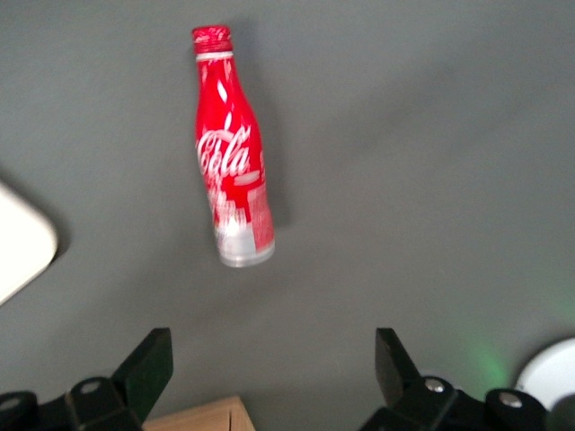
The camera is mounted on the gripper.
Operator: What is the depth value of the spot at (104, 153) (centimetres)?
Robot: around 29.8 cm
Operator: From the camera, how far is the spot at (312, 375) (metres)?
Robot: around 0.427 m
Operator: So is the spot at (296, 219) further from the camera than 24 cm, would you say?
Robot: yes
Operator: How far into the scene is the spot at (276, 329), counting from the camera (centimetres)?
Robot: around 39.4 cm
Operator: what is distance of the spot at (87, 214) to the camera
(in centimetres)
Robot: around 31.6 cm
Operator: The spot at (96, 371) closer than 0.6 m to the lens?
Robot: yes
